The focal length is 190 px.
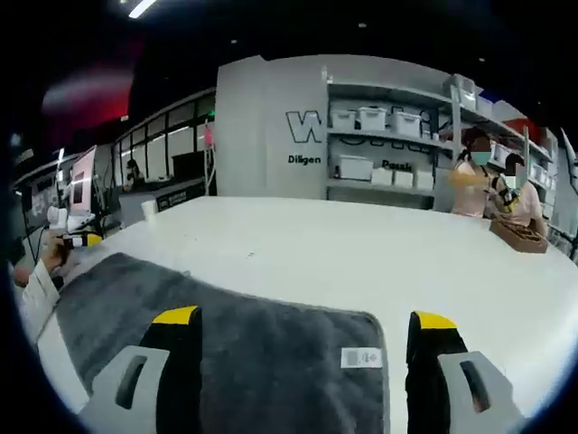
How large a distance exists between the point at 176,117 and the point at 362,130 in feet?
13.130

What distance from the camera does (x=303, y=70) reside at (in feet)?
6.771

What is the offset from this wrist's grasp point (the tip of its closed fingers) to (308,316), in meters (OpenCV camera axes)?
(0.002, 0.079, 0.131)

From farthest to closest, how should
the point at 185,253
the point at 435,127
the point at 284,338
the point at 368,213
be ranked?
the point at 435,127, the point at 368,213, the point at 185,253, the point at 284,338

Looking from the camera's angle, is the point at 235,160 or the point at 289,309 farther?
the point at 235,160

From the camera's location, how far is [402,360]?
0.571 ft

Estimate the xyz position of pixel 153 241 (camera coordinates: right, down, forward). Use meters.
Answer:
(-0.481, 0.054, 0.494)

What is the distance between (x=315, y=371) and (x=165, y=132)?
16.770 feet

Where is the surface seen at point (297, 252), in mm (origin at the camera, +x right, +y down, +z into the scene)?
(-4, 66, 461)

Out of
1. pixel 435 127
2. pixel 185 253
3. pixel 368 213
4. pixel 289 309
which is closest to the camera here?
pixel 289 309

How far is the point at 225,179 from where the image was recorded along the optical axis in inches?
107.73

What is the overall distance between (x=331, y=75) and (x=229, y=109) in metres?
1.569

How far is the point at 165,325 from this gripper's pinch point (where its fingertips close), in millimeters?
100

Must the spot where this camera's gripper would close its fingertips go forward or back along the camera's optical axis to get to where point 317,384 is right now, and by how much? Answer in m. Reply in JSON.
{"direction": "forward", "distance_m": 0.028}

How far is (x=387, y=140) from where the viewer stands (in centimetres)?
219.0

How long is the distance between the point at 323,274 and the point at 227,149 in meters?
2.771

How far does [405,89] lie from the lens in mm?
1426

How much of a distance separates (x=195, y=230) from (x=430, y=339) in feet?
2.220

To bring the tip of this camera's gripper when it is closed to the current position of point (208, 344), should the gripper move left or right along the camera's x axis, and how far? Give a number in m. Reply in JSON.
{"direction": "left", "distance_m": 0.134}

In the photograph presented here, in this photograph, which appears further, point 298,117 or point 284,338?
point 298,117

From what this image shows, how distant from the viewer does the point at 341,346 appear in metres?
0.205

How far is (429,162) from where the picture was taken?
2120 mm

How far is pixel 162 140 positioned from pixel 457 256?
532.3cm

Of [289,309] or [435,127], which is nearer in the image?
[289,309]

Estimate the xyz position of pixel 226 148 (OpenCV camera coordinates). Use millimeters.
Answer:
(-1099, -1153, 2573)

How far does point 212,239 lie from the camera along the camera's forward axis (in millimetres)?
525

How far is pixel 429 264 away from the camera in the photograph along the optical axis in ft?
1.257
